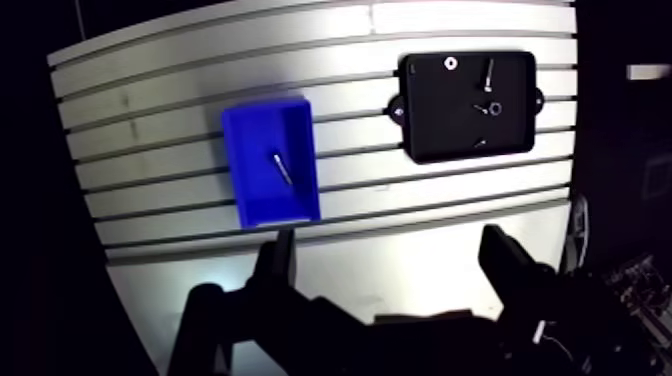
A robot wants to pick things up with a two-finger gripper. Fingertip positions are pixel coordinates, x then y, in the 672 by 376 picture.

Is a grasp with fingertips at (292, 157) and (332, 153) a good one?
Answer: Yes

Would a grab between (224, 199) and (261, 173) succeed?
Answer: Yes

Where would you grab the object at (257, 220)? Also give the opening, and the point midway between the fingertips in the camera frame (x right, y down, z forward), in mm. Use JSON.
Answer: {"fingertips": [[221, 168], [255, 165]], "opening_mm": 45, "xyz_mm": [-105, -31, 478]}

